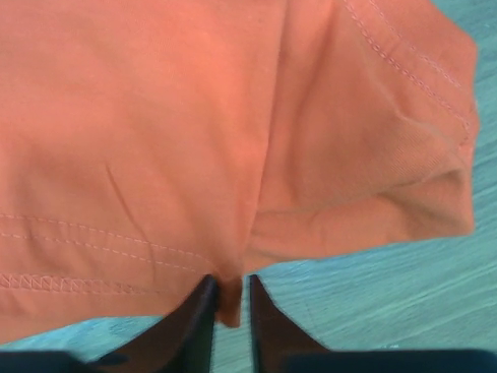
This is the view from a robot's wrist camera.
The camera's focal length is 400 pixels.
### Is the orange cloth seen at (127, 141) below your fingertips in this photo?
no

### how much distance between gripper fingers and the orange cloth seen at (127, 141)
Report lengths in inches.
2.5 inches

